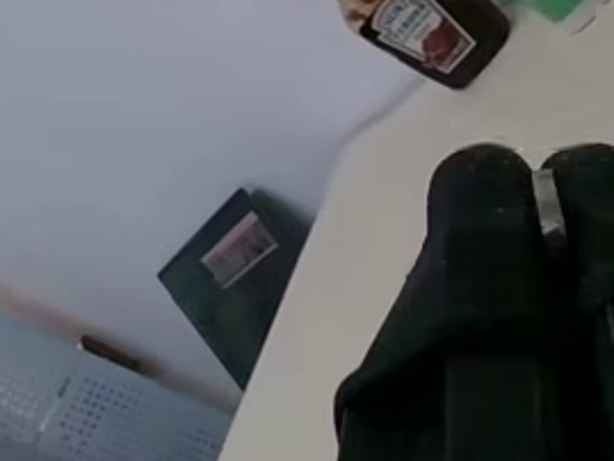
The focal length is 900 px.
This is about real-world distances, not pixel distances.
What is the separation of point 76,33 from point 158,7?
4.53 inches

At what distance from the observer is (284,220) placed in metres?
1.04

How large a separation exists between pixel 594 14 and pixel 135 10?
0.47 meters

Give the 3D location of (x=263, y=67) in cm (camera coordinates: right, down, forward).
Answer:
(-3.9, -15.1, 83.6)

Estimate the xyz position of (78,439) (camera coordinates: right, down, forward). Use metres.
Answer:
(-0.345, 0.316, 1.505)

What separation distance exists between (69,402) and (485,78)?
1092 millimetres

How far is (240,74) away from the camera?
2.815 feet

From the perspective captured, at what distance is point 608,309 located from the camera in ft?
0.22

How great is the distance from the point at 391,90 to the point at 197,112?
0.23m

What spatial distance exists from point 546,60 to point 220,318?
0.75m

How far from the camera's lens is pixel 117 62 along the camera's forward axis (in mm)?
911

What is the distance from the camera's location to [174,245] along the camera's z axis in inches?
47.38

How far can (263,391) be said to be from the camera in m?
0.73

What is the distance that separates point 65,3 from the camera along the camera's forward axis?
86.3cm

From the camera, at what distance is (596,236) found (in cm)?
7.4

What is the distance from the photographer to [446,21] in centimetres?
61.2

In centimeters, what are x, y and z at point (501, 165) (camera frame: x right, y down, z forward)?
(2.0, -0.7, 9.2)
